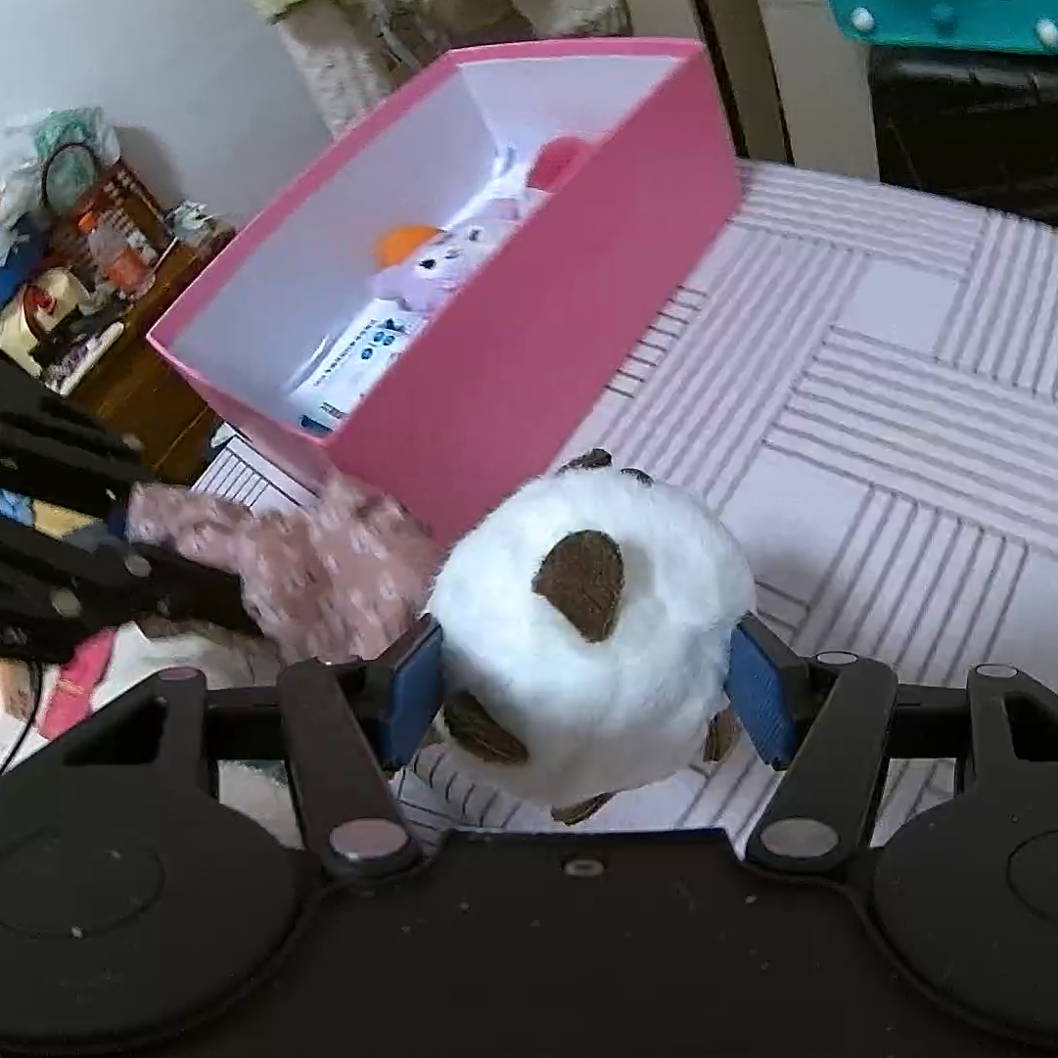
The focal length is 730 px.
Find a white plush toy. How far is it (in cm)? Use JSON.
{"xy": [590, 609], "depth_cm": 11.9}
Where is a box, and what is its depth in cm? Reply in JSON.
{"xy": [508, 366], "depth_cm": 30.6}
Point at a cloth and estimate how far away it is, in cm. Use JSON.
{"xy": [335, 578], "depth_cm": 18.4}
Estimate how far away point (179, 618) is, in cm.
17.3
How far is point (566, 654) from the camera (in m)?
0.12
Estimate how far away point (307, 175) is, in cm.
40.3
